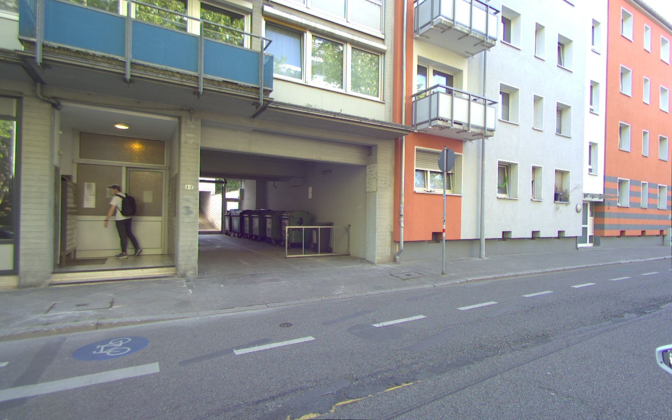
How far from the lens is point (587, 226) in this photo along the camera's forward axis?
17065mm

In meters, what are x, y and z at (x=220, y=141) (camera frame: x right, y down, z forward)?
(-2.87, -1.66, 8.36)

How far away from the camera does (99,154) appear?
344 inches

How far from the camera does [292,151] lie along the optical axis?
30.5 feet

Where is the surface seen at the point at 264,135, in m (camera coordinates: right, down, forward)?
(-1.91, -1.90, 8.89)

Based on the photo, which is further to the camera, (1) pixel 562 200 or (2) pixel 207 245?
(1) pixel 562 200

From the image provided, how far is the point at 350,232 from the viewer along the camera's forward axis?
11.5 m

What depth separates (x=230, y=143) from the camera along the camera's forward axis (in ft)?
27.8

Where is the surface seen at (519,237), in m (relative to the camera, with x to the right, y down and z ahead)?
(7.23, 0.94, 13.75)

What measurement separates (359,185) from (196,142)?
16.5ft

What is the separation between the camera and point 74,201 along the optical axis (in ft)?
27.9

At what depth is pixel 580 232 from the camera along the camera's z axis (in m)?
17.2

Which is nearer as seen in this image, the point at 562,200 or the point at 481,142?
the point at 481,142

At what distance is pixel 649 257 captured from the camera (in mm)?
13740

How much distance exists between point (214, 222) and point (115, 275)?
21.8 metres

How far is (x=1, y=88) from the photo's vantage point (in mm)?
6028

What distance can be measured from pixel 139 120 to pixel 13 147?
7.61 ft

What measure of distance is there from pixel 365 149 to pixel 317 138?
5.36 feet

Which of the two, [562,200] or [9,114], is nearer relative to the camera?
[9,114]

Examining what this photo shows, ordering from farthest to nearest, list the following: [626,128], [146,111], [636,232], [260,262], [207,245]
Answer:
[636,232]
[626,128]
[207,245]
[260,262]
[146,111]

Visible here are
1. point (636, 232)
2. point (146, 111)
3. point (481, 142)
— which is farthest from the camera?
point (636, 232)

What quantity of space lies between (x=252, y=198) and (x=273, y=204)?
203cm

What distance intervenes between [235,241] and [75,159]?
682 centimetres
